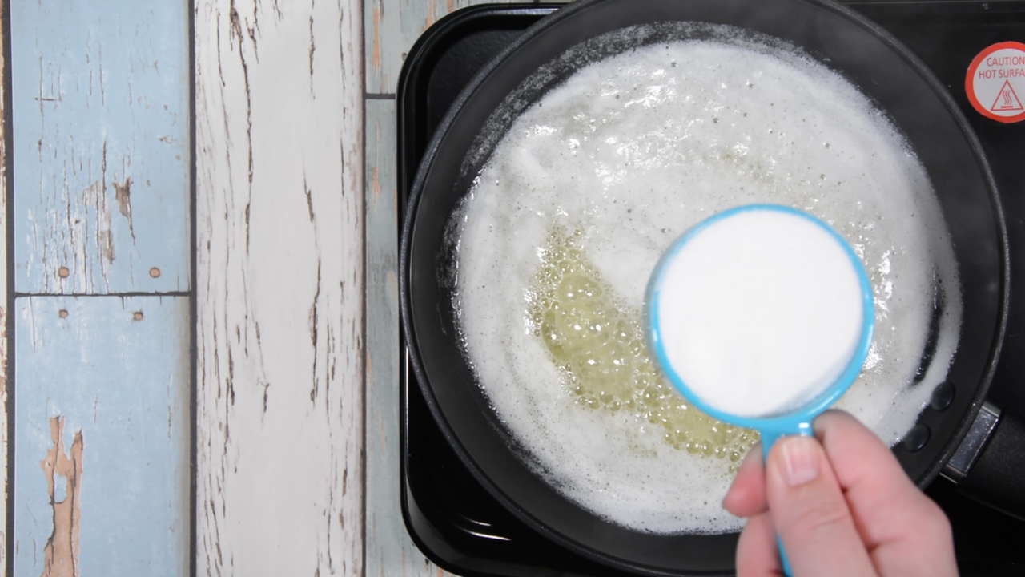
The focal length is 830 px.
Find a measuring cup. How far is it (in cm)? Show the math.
Position in the image: (771, 420)
Opposite edges: (681, 238), (817, 413)
Apparent size = √((817 − 681)² + (413 − 238)²) = 222 px
Physical size ≈ 7.9 cm
Distance = focal length × physical size ÷ apparent size = 830 × 7.9 ÷ 222 = 29.5 cm
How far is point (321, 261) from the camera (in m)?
0.434
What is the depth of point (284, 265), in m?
0.437
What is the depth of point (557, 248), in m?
0.379
